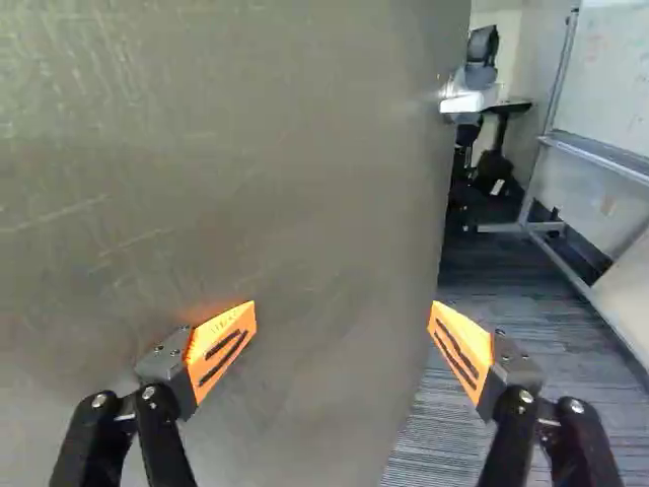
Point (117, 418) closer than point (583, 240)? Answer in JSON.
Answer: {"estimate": true}
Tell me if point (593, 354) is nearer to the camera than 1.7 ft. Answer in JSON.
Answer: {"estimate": false}
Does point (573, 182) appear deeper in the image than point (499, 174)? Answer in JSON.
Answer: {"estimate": false}
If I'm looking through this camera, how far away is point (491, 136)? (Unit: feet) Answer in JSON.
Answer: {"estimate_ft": 8.1}
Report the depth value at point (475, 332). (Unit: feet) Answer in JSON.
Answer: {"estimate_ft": 0.5}
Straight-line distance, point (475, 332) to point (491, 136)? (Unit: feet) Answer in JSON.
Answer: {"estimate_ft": 10.1}
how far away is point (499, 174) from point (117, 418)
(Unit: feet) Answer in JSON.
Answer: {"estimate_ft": 9.0}
